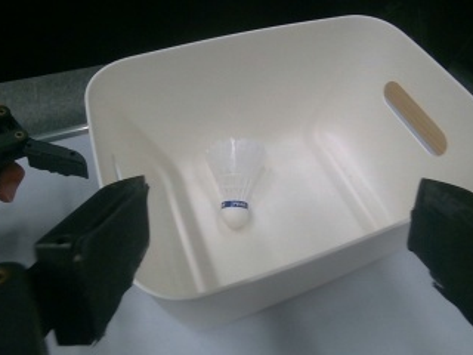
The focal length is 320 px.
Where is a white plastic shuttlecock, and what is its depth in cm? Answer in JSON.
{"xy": [234, 157], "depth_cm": 31.0}
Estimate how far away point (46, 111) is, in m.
1.225
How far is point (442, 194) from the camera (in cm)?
7.9
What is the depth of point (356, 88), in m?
0.330
